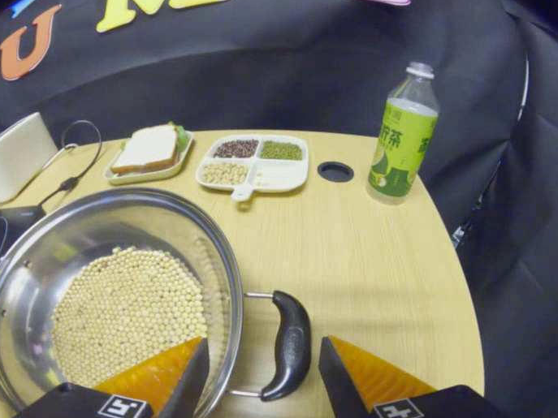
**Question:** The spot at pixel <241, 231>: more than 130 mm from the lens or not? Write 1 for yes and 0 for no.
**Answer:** 1

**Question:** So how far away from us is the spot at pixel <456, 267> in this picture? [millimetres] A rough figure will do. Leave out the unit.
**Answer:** 256

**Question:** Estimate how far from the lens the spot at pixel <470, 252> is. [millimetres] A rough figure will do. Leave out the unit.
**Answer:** 748

